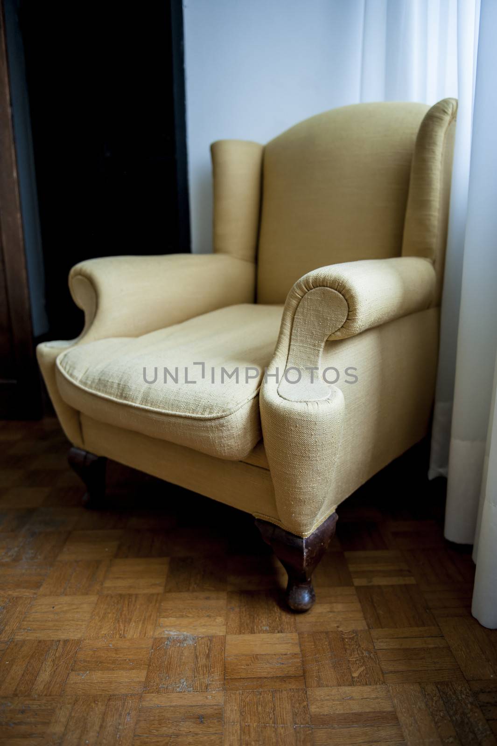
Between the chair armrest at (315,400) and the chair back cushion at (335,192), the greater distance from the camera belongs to the chair back cushion.
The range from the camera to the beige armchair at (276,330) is 1.55 metres.
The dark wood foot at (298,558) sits 1.28 metres from the camera.
